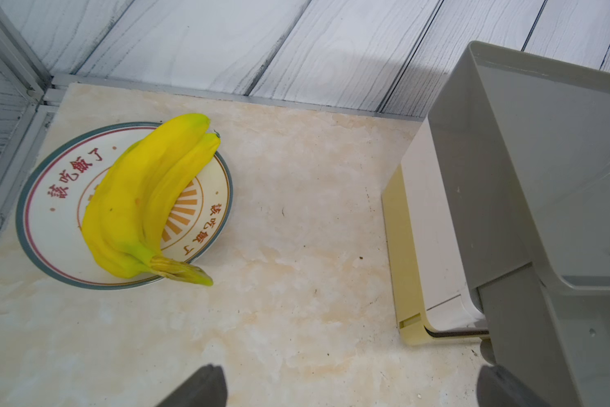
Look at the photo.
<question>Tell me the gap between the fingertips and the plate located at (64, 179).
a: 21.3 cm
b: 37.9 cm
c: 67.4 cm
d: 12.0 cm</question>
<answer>b</answer>
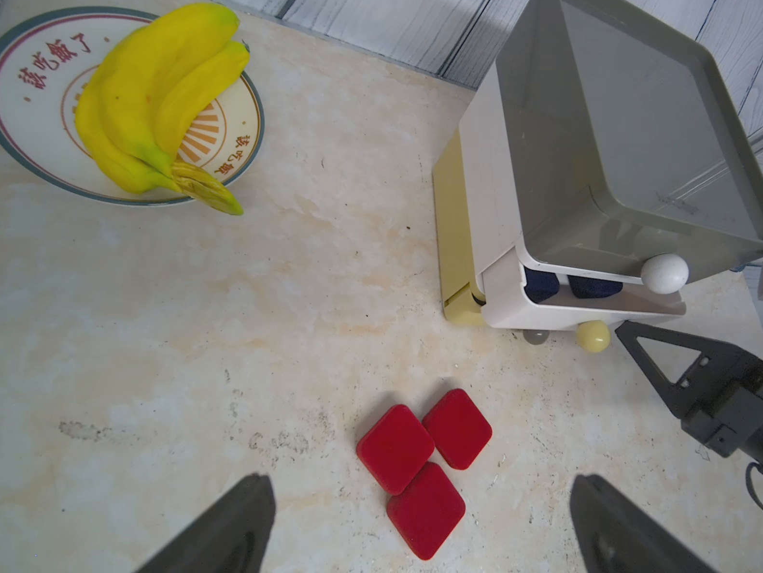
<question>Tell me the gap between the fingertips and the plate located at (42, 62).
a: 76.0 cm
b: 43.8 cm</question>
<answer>b</answer>
